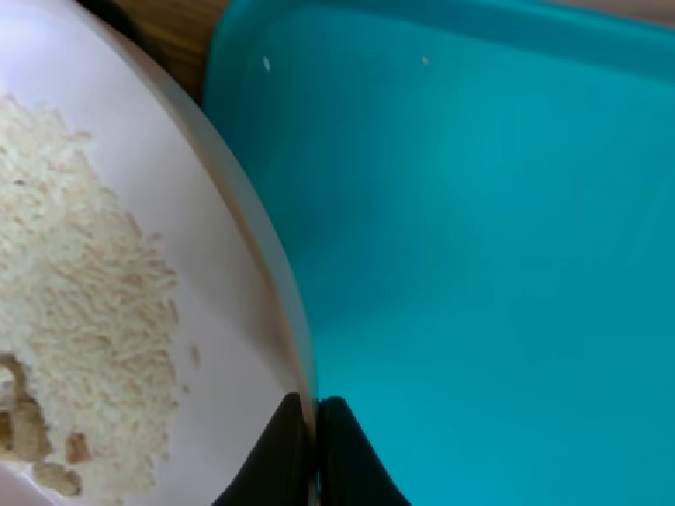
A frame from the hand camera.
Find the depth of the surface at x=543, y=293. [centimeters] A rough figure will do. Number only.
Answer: 23
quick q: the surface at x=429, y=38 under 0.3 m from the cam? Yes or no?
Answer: yes
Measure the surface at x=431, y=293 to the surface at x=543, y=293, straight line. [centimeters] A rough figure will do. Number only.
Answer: 6
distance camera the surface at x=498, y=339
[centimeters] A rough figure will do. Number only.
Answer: 24
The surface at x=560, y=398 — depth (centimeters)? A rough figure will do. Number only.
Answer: 25
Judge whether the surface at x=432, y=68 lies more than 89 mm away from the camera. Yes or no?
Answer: yes
